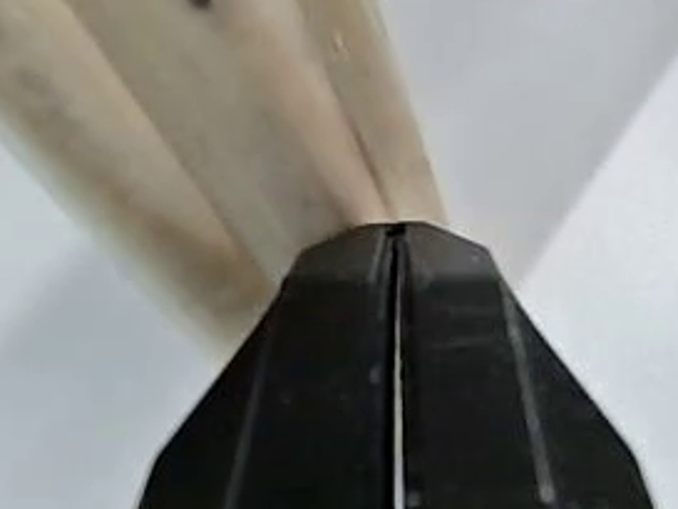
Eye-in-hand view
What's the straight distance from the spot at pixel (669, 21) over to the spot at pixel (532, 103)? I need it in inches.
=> 1.3 in
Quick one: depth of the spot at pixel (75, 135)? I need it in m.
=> 0.082 m
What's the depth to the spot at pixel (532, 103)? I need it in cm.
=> 14.6 cm
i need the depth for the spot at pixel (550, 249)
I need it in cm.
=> 13.4 cm
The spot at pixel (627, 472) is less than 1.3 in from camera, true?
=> no
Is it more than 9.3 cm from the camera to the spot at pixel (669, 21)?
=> yes
